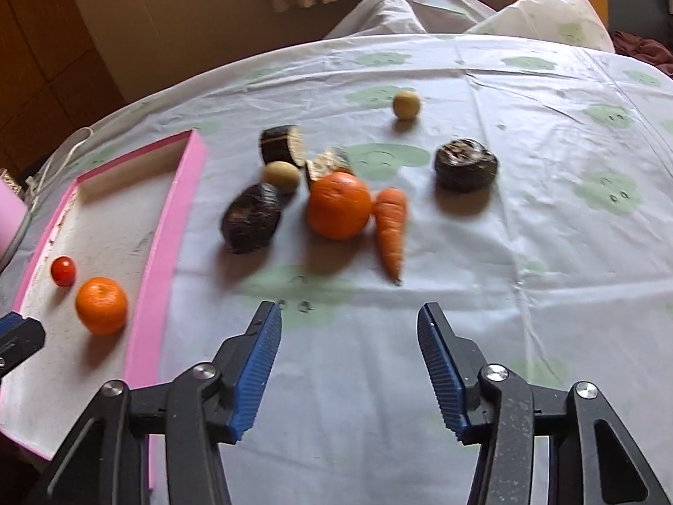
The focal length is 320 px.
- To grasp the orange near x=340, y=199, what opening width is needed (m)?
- ~0.035 meters.
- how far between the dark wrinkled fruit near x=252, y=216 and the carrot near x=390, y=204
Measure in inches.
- ~3.3 inches.
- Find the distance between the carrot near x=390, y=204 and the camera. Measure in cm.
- ~18.6 centimeters.
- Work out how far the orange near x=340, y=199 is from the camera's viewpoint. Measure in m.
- ~0.177 meters.
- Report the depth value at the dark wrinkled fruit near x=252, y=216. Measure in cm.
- ~19.1 centimeters.
